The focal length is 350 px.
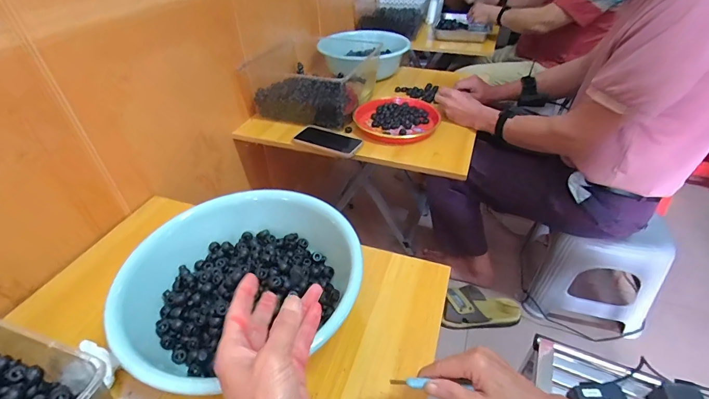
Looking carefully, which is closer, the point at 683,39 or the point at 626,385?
the point at 683,39

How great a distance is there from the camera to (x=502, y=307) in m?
1.016

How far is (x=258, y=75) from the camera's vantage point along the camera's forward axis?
93.5cm

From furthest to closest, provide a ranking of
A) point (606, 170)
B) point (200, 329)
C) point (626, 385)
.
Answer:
point (606, 170) > point (626, 385) > point (200, 329)

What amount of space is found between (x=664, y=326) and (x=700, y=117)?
0.754 metres

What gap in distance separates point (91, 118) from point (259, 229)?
328mm

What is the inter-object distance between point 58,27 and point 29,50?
57mm

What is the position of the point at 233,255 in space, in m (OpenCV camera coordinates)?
(-0.188, 0.088, 0.550)

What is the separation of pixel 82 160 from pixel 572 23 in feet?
4.980

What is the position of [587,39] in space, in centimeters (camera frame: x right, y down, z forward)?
(78.9, -54.2, 119.8)

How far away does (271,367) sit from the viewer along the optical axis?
0.223 m

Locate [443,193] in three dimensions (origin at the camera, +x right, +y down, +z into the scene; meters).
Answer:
(0.244, -0.018, 0.968)

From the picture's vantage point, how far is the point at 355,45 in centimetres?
110.7

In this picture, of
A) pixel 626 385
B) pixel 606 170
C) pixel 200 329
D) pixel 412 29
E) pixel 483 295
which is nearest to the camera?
pixel 200 329

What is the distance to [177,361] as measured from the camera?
16.93 inches

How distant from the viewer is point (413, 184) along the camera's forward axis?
4.384 ft

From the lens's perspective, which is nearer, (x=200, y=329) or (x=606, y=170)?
(x=200, y=329)

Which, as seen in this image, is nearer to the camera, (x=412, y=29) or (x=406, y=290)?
(x=406, y=290)

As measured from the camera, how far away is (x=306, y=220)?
0.556 metres

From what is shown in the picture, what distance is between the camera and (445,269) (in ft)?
1.842

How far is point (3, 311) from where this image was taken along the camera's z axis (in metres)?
0.515

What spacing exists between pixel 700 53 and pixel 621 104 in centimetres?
11.3

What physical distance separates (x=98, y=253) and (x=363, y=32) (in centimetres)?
101.1
